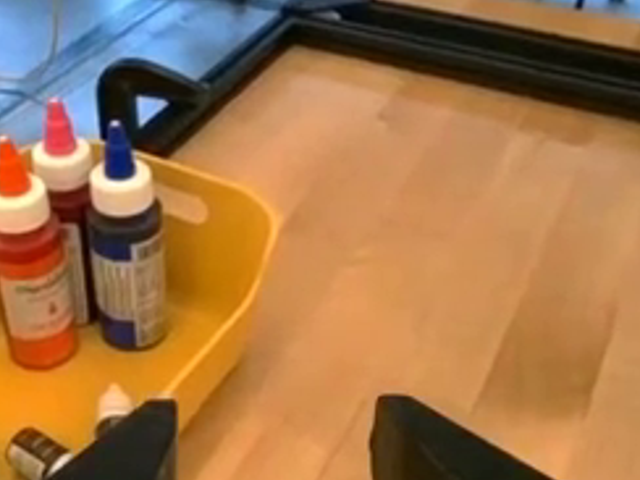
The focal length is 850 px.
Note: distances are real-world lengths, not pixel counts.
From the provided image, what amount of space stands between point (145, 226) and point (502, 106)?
34.3 centimetres

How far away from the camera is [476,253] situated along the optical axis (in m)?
0.50

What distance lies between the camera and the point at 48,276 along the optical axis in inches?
14.83

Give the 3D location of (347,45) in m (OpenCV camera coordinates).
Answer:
(0.019, -0.153, 0.690)

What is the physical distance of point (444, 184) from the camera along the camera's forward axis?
554mm

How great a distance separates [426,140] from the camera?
23.51 inches

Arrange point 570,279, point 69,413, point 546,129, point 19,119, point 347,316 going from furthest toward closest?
point 19,119 > point 546,129 > point 570,279 > point 347,316 > point 69,413

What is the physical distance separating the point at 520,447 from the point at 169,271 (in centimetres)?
19.1

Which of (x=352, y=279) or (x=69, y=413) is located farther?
(x=352, y=279)

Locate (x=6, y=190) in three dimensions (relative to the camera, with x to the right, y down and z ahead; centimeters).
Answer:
(-13.5, -2.2, 35.3)

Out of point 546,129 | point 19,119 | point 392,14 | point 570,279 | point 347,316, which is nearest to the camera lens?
point 347,316

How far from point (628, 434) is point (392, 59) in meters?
0.37

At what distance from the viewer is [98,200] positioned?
374 millimetres

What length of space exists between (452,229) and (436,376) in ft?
0.41

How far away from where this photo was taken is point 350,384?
412mm

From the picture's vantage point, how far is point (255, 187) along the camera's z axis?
539mm

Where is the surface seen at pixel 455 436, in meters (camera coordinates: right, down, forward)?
(0.014, 0.021, 0.094)

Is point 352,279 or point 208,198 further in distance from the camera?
point 352,279

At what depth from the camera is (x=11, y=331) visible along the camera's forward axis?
39.1 cm

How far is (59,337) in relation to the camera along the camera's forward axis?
397 millimetres

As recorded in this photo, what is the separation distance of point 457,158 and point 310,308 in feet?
0.60

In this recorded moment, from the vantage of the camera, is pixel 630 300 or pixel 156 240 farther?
pixel 630 300

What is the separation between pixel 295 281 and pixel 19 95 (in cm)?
214.7
